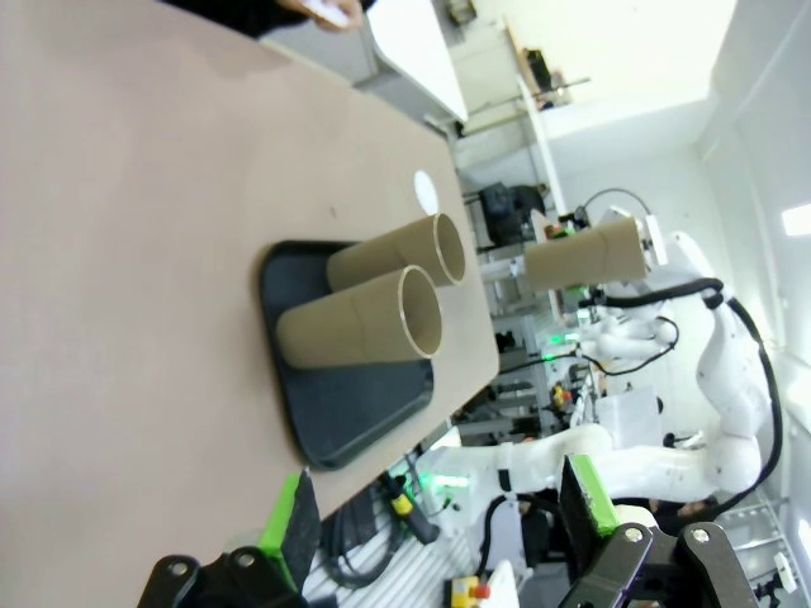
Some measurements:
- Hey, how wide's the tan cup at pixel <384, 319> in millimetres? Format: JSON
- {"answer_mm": 70}
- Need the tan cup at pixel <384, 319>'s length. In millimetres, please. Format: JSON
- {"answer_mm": 169}
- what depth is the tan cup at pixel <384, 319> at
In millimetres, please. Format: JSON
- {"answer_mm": 392}
